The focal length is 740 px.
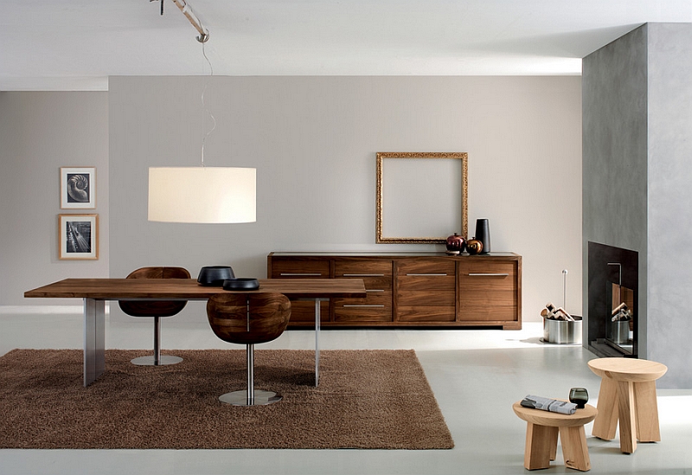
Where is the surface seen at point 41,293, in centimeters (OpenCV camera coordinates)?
(-187, 34, 453)

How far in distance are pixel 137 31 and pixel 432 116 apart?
308cm

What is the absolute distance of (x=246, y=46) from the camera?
586 centimetres

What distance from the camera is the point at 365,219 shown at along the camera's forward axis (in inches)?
290

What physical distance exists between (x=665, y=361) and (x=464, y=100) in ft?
11.0

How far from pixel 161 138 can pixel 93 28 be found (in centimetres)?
214

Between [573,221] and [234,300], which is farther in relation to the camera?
[573,221]

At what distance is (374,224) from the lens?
7355mm

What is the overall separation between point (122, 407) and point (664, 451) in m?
2.95

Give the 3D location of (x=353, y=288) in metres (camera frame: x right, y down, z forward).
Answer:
(0.05, 0.32, 4.70)

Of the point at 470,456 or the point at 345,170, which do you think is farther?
the point at 345,170

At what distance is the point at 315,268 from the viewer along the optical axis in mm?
6902

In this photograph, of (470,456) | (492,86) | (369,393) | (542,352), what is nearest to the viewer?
(470,456)

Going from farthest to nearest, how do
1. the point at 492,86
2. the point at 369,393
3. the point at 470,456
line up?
1. the point at 492,86
2. the point at 369,393
3. the point at 470,456

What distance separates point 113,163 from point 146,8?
2.86m

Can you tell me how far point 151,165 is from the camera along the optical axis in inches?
291

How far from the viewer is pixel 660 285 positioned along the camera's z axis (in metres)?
4.91

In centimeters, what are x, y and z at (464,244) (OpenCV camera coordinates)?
(114, 7, 707)

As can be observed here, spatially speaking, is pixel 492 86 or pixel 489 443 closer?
pixel 489 443

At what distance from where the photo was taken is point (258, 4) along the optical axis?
15.1ft

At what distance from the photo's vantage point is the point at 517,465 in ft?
11.3

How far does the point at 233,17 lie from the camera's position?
4938mm

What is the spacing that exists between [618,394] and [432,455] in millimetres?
980
